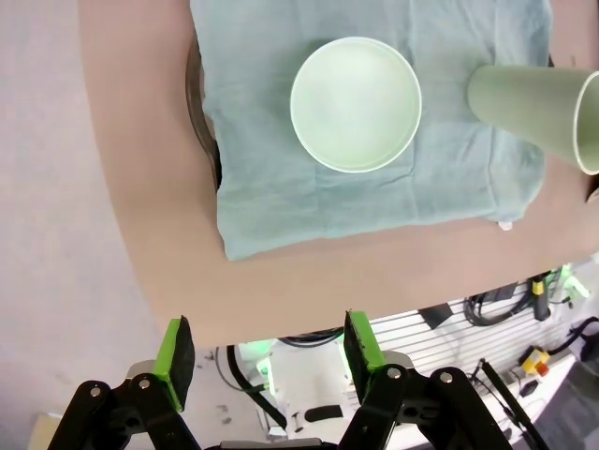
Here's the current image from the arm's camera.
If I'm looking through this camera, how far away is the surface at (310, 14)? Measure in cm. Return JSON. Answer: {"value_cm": 26.9}
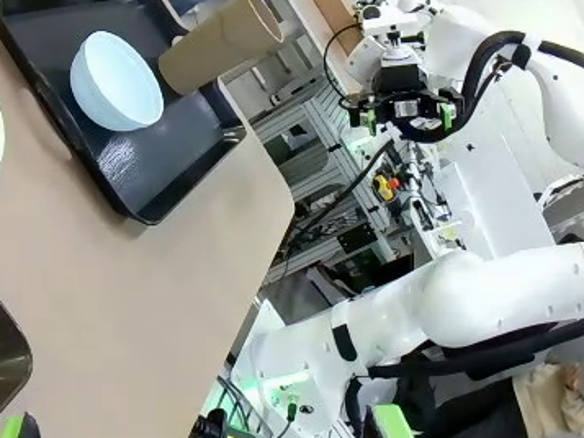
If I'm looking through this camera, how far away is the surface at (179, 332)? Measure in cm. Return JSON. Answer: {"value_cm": 57.8}
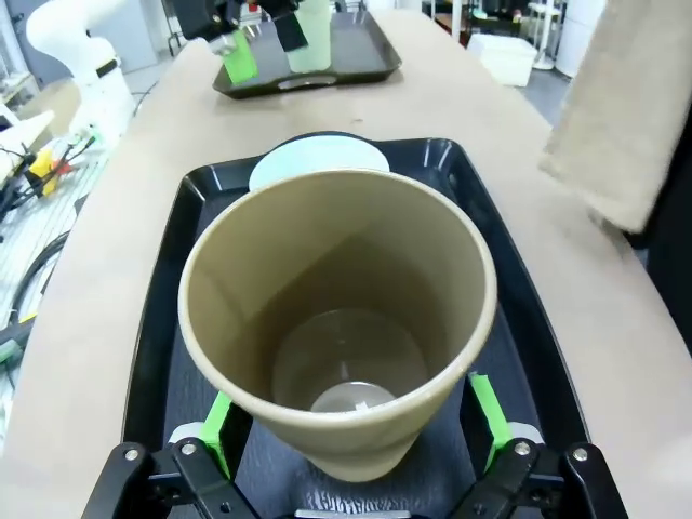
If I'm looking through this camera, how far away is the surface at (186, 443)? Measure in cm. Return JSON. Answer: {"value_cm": 9.1}
